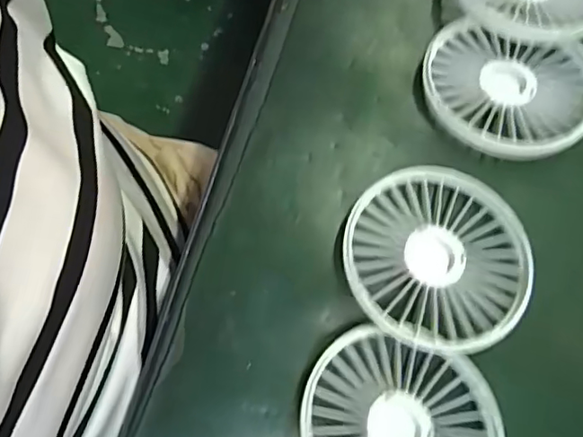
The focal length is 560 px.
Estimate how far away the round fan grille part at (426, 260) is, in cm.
28.1
